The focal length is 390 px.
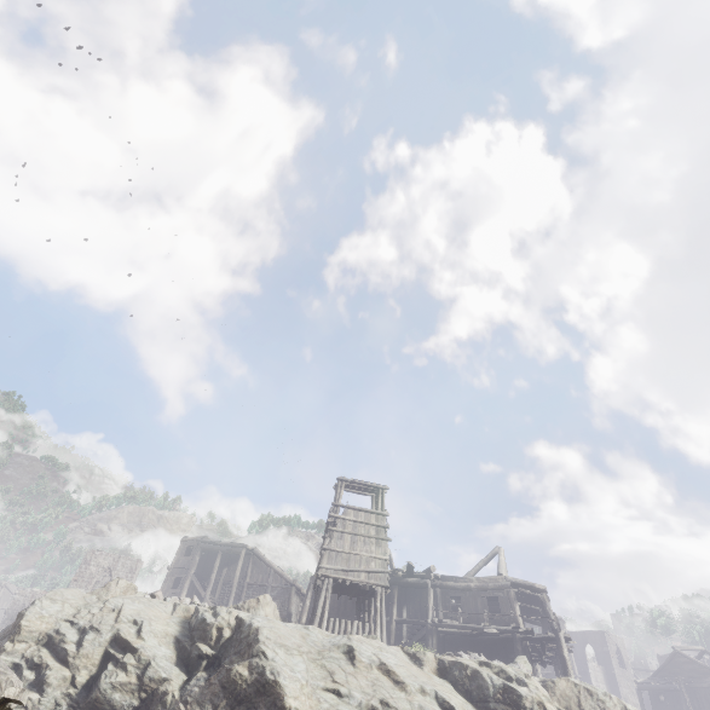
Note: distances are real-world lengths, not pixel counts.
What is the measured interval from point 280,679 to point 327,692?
1851 millimetres

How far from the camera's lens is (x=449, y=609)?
25166mm

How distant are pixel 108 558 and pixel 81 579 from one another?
2955 mm

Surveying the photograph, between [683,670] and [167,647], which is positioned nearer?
[167,647]

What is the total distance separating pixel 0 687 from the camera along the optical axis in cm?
466

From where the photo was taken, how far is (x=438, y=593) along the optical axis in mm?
25969

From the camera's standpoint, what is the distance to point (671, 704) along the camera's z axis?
41985 mm

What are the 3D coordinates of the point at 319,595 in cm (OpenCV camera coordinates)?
(-177, 1241, 1911)

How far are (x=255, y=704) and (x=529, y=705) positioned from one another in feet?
29.7

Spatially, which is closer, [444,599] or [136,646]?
[136,646]

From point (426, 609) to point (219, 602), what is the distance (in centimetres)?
2237

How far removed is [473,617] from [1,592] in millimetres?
72081

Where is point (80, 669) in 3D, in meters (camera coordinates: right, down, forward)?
(-7.88, 9.21, 10.81)

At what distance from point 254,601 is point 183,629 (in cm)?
546

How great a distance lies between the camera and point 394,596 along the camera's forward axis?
24726 millimetres

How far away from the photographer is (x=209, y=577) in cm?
3737

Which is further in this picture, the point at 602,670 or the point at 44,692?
the point at 602,670

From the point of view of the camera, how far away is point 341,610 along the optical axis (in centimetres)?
2731

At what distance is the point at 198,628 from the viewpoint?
12.1 meters

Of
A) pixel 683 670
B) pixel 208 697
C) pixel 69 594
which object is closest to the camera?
pixel 208 697

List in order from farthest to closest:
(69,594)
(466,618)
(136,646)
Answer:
(466,618)
(69,594)
(136,646)

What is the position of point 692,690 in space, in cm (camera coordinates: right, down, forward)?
(3602, 3651, 4096)

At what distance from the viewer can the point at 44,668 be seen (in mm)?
10712
